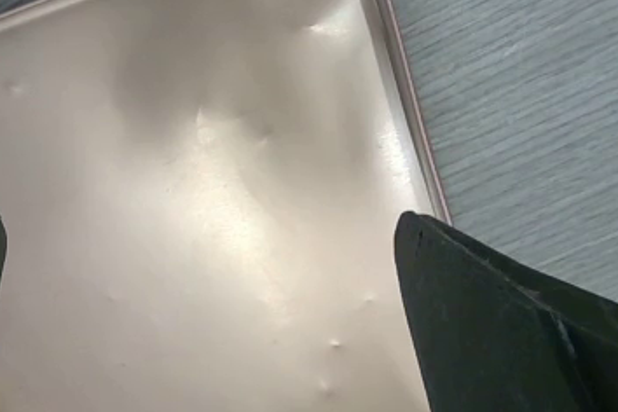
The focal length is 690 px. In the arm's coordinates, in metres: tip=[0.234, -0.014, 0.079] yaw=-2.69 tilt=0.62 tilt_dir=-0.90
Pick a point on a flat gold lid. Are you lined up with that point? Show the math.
Flat gold lid: at (161, 191)
Going straight down, the gripper lands at: (232, 143)
Error right in the image: about -0.023 m
Error up in the image: about -0.017 m
Image right, in the arm's axes = (cos(yaw), sin(yaw)) = (cos(-2.69), sin(-2.69)) = (-0.900, -0.436)
Image up, in the arm's axes = (-sin(yaw), cos(yaw)) = (0.436, -0.900)
Move = error right * image right + error up * image up = -0.023 * (-0.900, -0.436) + (-0.017) * (0.436, -0.900) = (0.013, 0.025) m
New position = tip + move = (0.234, -0.014) + (0.013, 0.025) = (0.247, 0.011) m
Length of the move = sqrt(0.013^2 + 0.025^2) = 0.028 m
Lined up (within 0.02 m)? 0.028 >= 0.02, so no
